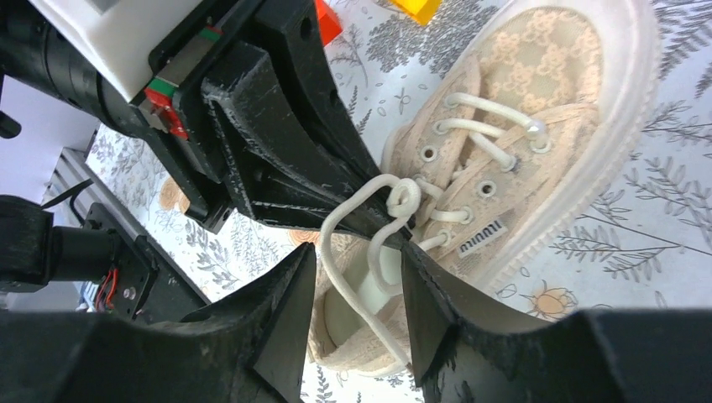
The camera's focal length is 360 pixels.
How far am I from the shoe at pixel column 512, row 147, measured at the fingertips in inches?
My estimate: 3.4 inches.
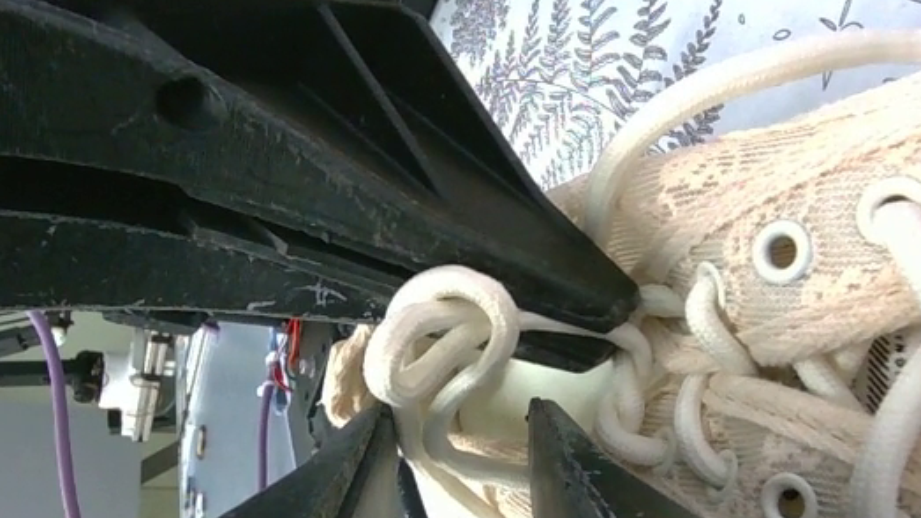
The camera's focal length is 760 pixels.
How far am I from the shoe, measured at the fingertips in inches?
My estimate: 3.2 inches.
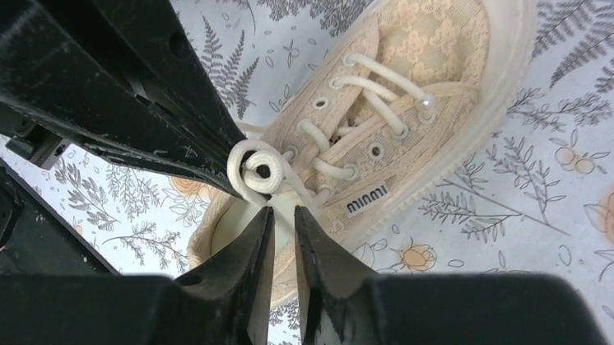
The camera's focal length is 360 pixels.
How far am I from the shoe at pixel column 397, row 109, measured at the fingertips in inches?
My estimate: 3.1 inches.
